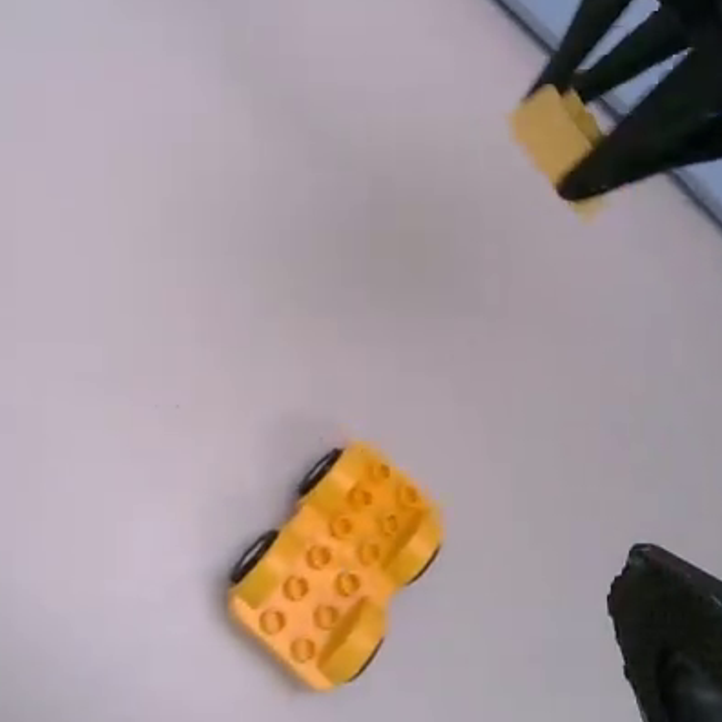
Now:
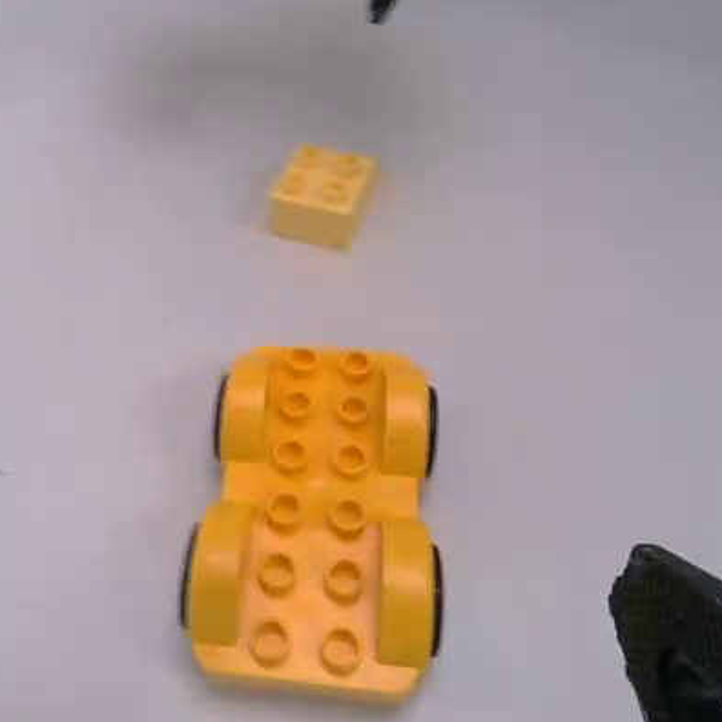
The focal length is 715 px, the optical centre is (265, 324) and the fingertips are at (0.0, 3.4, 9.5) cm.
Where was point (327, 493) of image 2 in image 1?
[347, 562]
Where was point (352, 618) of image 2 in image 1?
[318, 638]
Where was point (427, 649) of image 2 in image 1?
[346, 678]
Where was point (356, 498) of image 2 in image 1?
[360, 576]
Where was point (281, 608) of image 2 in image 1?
[287, 606]
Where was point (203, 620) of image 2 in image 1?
[249, 588]
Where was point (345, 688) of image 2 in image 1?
[292, 666]
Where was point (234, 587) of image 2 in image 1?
[274, 585]
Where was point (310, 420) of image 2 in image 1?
[364, 512]
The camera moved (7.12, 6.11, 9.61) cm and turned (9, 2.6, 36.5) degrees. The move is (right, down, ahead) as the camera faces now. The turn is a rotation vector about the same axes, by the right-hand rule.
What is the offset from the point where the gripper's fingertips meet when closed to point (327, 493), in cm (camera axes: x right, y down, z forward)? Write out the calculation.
Same point in image 1: (347, 562)
Lens distortion: small
With the camera's turn undone = (347, 562) rotated by (-9, -2.6, -36.5) degrees = (487, 591)
Shift in x = 487 - 327 = 160 px
Pixels from centre = 487 - 265 = 222 px
Depth = (focal length * move right - pixels from centre * move ahead) / shift = (715 * 7.12 - 222 * 9.61) / 160 = (5090.8 - 2133.42) / 160 = 2957.38 / 160 = 18.5 cm
Right of the camera = (x - centre x) * depth / focal length = (327 - 265) * 18.5 / 715 = 1.6 cm
Down from the camera = (y - centre y) * depth / focal length = (493 - 324) * 18.5 / 715 = 4.4 cm
Offset = (right, down, depth) - fingertips = (1.6, 4.4, 18.5) - (0.0, 3.4, 9.5) = (1.6, 1.0, 9.0) cm
Between the fingers? no
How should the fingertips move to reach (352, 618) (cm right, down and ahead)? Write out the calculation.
Same point in image 1: (318, 638)
Lens distortion: small
With the camera's turn undone = (318, 638) rotated by (-9, -2.6, -36.5) degrees = (515, 679)
Shift in x = 515 - 352 = 163 px
Pixels from centre = 515 - 265 = 250 px
Depth = (focal length * move right - pixels from centre * move ahead) / shift = (715 * 7.12 - 250 * 9.61) / 163 = (5090.8 - 2402.5) / 163 = 2688.3 / 163 = 16.5 cm
Right of the camera = (x - centre x) * depth / focal length = (352 - 265) * 16.5 / 715 = 2.0 cm
Down from the camera = (y - centre y) * depth / focal length = (618 - 324) * 16.5 / 715 = 6.8 cm
Offset = (right, down, depth) - fingertips = (2.0, 6.8, 16.5) - (0.0, 3.4, 9.5) = (2.0, 3.4, 7.0) cm
Between the fingers? no
